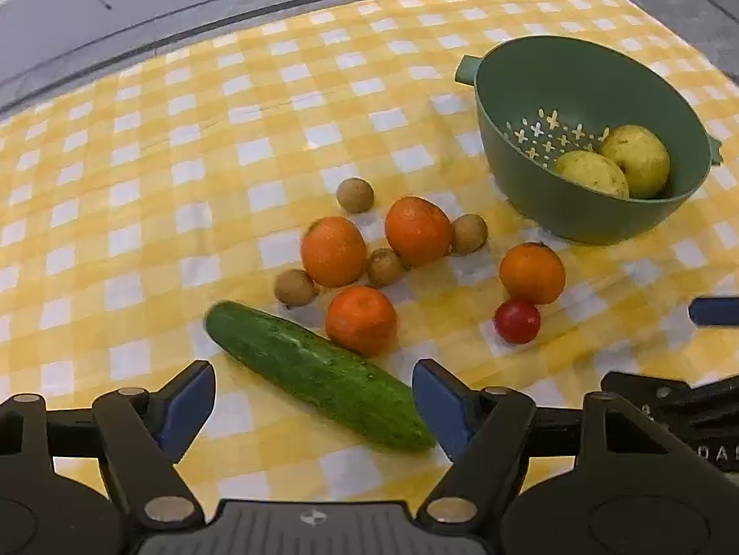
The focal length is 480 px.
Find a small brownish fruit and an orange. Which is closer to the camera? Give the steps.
Small brownish fruit: pixel (469, 230), depth ~ 31.8 cm
Orange: pixel (362, 318), depth ~ 27.5 cm
Depths: 27.5 < 31.8
Answer: orange
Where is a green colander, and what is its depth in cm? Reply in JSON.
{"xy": [548, 97], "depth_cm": 38.9}
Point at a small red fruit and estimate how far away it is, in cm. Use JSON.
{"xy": [515, 320], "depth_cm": 27.6}
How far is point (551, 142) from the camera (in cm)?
39.1
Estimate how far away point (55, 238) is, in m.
0.39
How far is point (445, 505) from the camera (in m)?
0.06
